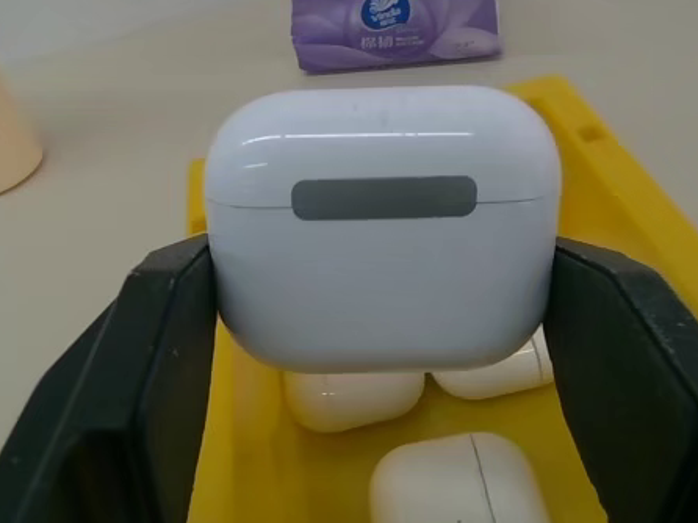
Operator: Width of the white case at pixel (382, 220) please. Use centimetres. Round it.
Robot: 5
